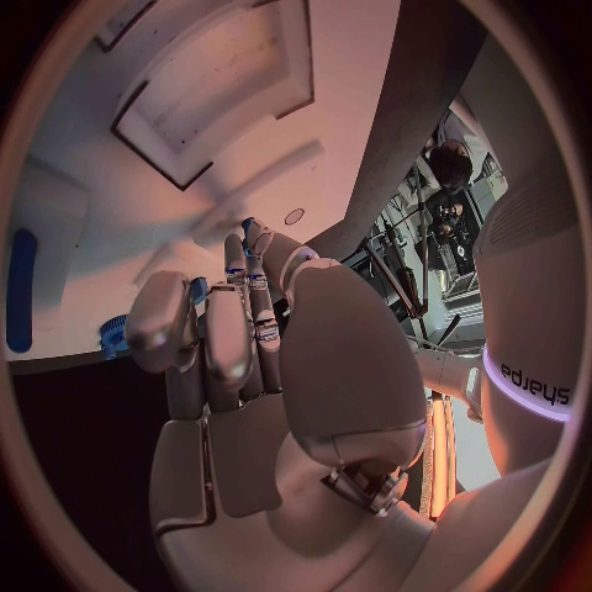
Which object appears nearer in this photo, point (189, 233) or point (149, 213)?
point (149, 213)

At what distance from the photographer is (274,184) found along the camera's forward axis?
10.8cm

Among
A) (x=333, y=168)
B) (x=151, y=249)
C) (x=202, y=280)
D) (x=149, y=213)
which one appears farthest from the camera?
(x=202, y=280)

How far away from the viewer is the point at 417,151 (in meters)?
0.158

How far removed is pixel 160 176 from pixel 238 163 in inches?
1.74

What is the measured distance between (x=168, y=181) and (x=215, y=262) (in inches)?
3.63

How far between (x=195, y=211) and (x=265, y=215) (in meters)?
0.058

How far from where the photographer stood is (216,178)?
84 millimetres

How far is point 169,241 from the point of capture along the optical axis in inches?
3.97

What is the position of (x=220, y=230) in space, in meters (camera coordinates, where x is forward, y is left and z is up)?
(0.119, 0.056, 0.041)

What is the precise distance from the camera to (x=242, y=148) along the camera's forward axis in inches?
3.00

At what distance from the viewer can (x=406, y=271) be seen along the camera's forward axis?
0.610 m

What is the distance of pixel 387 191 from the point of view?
0.245 meters

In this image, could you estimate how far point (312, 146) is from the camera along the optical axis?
9.6 cm

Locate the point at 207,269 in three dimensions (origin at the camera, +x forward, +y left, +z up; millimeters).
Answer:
(157, 86, 21)

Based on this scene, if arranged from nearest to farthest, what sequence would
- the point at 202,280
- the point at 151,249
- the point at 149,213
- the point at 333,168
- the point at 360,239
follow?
1. the point at 149,213
2. the point at 151,249
3. the point at 333,168
4. the point at 202,280
5. the point at 360,239

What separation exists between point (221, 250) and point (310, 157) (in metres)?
0.100

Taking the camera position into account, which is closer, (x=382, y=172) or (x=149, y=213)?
(x=149, y=213)

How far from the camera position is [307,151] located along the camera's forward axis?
98mm

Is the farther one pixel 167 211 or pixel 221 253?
pixel 221 253

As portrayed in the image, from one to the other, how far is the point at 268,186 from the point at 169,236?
0.076 m

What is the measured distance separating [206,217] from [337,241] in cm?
30.3

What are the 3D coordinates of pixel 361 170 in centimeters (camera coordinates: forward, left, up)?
(15.6, -7.8, 11.1)
